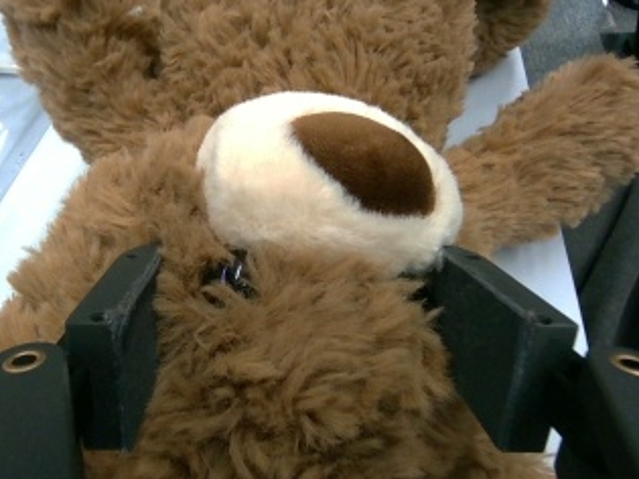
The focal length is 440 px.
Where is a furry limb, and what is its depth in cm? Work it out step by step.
Pixel: (566, 145)
Edges: (514, 103), (592, 212)
Apparent size = √((592 - 514)² + (212 - 103)²) = 134 px
Real size ≈ 5.0 cm
Depth = focal length · real size / apparent size = 440 · 5.0 / 134 = 16.4 cm
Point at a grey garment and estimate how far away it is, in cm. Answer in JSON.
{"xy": [611, 242], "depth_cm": 29.1}
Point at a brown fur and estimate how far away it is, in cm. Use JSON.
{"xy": [307, 400], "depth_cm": 8.0}
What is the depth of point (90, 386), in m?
0.067
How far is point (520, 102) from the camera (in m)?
0.166
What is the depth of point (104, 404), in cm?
6.8
